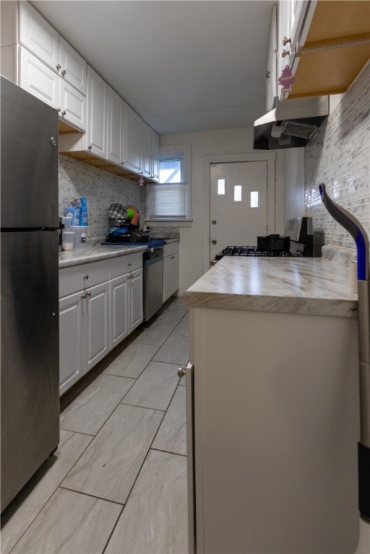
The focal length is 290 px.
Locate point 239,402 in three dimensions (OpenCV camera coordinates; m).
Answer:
(0.13, 0.30, 0.68)

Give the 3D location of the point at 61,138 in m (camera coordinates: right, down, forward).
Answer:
(-1.02, -1.15, 2.40)

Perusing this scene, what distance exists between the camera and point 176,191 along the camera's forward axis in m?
4.33

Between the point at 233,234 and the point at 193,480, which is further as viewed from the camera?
the point at 233,234

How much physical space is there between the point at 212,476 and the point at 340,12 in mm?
1317

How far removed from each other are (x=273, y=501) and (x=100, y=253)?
176 centimetres

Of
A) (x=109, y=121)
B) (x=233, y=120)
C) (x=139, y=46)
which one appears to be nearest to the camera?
(x=139, y=46)

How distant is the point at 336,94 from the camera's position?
1431 mm

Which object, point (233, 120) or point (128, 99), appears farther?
point (233, 120)

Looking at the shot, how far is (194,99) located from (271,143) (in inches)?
52.1

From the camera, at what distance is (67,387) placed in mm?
1703

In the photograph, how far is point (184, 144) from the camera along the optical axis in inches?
166

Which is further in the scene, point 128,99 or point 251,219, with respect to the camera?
point 251,219

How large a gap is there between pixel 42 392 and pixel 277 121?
197cm

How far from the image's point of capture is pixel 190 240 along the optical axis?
171 inches

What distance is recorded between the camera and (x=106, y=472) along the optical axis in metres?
1.26

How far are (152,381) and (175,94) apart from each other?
2.79 meters

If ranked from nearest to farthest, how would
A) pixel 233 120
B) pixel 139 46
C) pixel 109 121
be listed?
pixel 139 46, pixel 109 121, pixel 233 120

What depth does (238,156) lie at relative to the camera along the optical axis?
4.05m

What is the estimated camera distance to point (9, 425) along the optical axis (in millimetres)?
1018

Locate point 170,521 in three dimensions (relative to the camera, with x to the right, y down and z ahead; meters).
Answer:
(-0.05, 0.89, 1.04)

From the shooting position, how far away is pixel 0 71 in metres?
1.73

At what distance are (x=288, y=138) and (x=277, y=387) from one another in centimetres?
207
